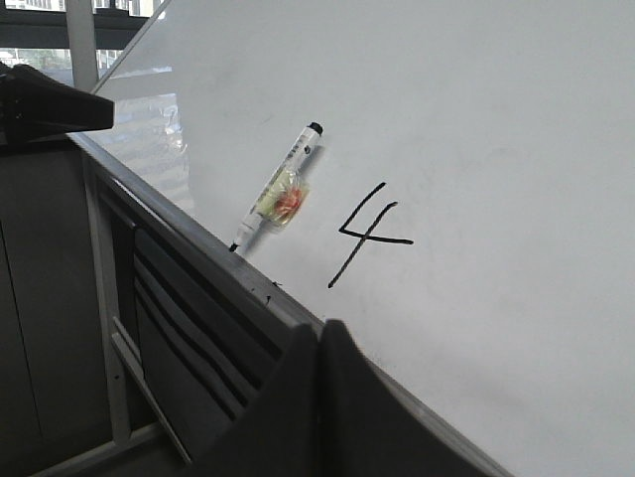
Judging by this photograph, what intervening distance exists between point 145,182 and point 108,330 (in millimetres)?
600

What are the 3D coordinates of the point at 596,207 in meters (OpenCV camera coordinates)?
(0.157, -0.012, 0.279)

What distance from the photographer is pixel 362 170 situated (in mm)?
394

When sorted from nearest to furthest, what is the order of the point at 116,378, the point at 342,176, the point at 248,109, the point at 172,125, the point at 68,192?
the point at 342,176 < the point at 248,109 < the point at 172,125 < the point at 68,192 < the point at 116,378

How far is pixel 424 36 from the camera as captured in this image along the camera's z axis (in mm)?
426

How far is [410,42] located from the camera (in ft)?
1.419

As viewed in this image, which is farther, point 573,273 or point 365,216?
point 365,216

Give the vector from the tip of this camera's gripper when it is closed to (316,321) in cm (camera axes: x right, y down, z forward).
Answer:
(-0.5, 3.5, 22.9)

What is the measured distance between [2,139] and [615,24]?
427 mm

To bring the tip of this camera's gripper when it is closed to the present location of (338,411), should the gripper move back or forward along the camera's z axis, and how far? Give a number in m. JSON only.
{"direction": "back", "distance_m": 0.040}

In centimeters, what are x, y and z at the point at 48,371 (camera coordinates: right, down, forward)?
(-58.8, 30.7, 105.5)

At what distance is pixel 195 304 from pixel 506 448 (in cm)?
35.6

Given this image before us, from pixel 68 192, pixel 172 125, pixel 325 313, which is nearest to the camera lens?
pixel 325 313

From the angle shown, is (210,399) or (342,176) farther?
(210,399)

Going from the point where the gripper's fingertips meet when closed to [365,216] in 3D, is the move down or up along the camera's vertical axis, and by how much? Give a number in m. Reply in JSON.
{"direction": "up", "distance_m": 0.041}

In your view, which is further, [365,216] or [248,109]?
[248,109]

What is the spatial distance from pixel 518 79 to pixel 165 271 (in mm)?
432

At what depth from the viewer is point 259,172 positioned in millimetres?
468

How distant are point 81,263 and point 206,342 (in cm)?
59.7

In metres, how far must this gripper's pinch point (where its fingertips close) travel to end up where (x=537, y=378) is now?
0.183

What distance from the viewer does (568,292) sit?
26.6cm

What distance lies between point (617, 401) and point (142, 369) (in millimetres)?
773

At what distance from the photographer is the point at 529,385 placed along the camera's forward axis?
255 mm

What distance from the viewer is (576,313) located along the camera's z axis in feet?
0.849

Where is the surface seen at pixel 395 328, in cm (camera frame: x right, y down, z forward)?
(4.7, 6.4, 31.2)

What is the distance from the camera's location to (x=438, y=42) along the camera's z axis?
16.22 inches

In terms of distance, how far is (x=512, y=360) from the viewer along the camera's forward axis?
0.265 meters
